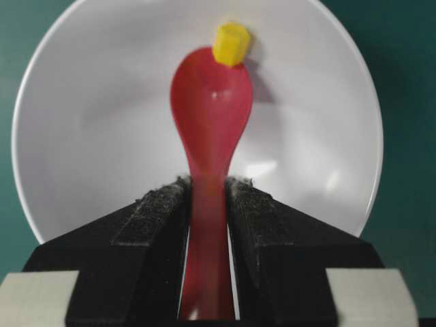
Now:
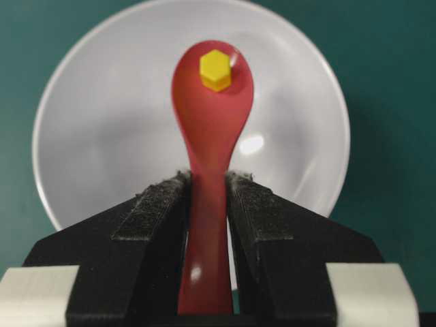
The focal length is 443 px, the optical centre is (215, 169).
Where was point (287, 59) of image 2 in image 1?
[320, 42]
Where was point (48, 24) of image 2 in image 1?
out of view
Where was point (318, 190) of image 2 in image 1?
[338, 217]
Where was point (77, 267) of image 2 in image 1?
on the gripper
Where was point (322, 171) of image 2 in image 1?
[346, 194]
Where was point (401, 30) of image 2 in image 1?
out of view
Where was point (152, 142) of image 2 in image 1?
[156, 118]
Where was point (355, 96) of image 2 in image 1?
[404, 59]
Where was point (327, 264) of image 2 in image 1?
on the gripper
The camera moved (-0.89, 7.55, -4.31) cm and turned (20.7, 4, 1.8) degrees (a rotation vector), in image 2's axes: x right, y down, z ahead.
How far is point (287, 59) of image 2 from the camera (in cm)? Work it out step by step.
Same point in image 1: (320, 42)
Lens distortion: small
With the camera's turn undone = (320, 42) rotated by (-20.7, -4, -1.8) degrees = (283, 203)
Parallax in y = 203 − 59 = 144 px
Pixels from centre = 203 − 169 = 34 px
Depth = (focal length × move down − pixels from centre × move ahead) ÷ parallax = (443 × 7.55 − 34 × (-4.31)) ÷ 144 = (3344.65 − (-146.54)) ÷ 144 = 3491.19 ÷ 144 = 24.2 cm
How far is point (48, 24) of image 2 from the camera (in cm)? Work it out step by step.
Same point in image 1: out of view, so can't triangulate
Depth ≈ 32.4 cm
